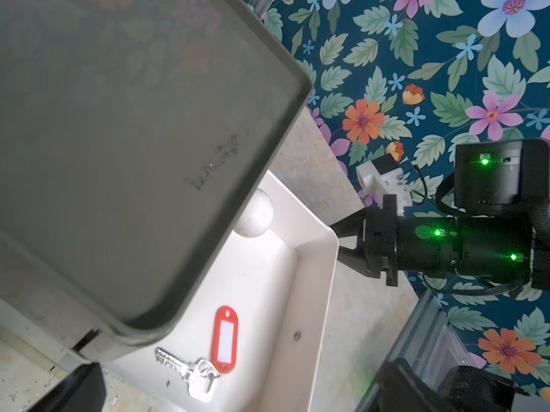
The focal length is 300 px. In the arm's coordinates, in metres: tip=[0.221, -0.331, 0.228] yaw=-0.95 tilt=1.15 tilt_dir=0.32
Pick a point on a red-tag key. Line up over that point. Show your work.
Red-tag key: at (223, 353)
Where the gripper would land: (242, 379)
Error right in the image ≈ 0.068 m (measured parallel to the ground, though from here the point appears left of the landing spot)
Error up in the image ≈ 0.033 m
Image right, in the arm's axes = (cos(yaw), sin(yaw)) = (cos(-0.95), sin(-0.95)) = (0.582, -0.813)
Image up, in the arm's axes = (-sin(yaw), cos(yaw)) = (0.813, 0.582)
Move = error right * image right + error up * image up = 0.068 * (0.582, -0.813) + 0.033 * (0.813, 0.582) = (0.066, -0.036) m
New position = tip + move = (0.221, -0.331) + (0.066, -0.036) = (0.287, -0.367) m
Distance to move = sqrt(0.066^2 + (-0.036)^2) = 0.075 m
Lined up to begin with (within 0.02 m)? 0.075 >= 0.02, so no
